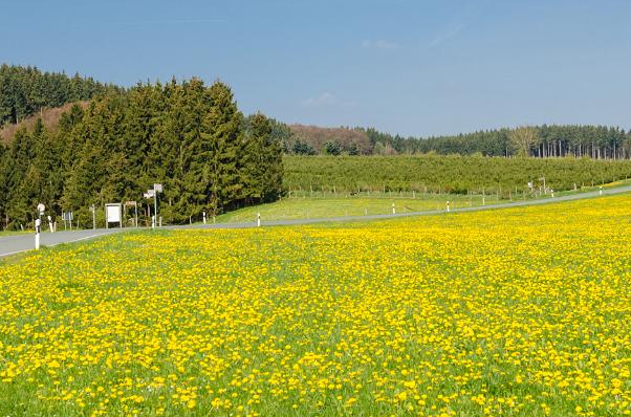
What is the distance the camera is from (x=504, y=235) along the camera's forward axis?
40377 mm

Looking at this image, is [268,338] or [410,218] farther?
[410,218]

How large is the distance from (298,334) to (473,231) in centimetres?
3221

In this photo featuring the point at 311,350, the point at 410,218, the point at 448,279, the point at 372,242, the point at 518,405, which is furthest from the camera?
the point at 410,218

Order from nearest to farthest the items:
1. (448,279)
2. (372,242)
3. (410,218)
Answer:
(448,279)
(372,242)
(410,218)

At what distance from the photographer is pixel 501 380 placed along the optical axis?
10.9 metres

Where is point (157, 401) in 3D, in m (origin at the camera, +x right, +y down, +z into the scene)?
(-2.30, 2.82, 10.03)

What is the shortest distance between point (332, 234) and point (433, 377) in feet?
103

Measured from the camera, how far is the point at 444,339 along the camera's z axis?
13.6 meters

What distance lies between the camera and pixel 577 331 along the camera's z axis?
14.2 metres

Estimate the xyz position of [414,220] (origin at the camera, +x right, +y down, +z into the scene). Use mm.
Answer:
(8759, 1097, 61277)

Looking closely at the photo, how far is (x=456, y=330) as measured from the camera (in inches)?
571

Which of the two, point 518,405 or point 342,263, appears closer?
point 518,405

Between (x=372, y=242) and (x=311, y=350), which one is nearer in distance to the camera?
(x=311, y=350)

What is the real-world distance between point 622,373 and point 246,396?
5.99 m

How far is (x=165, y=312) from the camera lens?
54.0ft

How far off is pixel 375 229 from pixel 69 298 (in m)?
29.6

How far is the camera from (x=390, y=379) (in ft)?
36.0

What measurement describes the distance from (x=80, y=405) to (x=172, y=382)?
4.98ft

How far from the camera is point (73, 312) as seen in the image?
16638mm

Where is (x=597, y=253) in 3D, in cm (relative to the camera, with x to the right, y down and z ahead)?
(1187, 189, 2916)

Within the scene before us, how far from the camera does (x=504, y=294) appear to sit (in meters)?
19.0

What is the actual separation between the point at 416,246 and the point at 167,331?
799 inches
